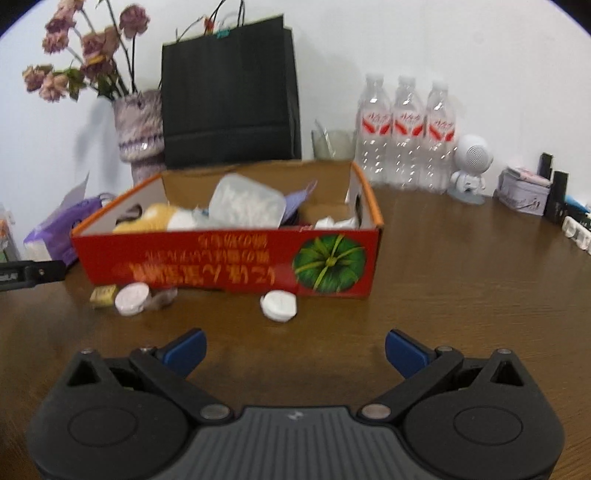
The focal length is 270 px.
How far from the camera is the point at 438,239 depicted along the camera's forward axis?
33.6 centimetres

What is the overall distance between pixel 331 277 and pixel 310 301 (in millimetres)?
31

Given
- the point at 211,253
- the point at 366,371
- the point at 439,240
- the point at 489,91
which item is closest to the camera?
the point at 366,371

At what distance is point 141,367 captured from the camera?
0.07m

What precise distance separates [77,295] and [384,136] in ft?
1.81

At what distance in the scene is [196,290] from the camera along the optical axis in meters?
0.26

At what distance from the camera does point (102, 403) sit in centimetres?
4.8

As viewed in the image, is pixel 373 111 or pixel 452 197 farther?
pixel 452 197

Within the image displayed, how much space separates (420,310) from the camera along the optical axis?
0.23 m

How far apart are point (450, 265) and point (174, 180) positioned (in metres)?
0.45

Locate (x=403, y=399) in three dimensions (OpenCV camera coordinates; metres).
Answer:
(0.027, 0.034, 0.060)

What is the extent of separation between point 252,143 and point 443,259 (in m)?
0.36

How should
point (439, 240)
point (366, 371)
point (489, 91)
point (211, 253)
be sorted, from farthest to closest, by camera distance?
point (489, 91) → point (439, 240) → point (211, 253) → point (366, 371)

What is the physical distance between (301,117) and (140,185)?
34.2cm

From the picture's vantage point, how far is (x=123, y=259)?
0.24 m

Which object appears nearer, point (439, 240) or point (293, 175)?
point (439, 240)

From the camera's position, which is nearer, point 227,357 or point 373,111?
point 227,357

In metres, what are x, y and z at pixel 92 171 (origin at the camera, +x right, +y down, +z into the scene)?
(-0.647, -0.302, 0.655)

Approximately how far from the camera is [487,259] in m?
0.29

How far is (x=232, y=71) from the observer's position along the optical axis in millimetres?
379

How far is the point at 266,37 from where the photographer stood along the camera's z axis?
330 millimetres

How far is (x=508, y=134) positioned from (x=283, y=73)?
0.49 m

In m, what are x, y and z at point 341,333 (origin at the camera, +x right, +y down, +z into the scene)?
(0.036, 0.054, 0.212)
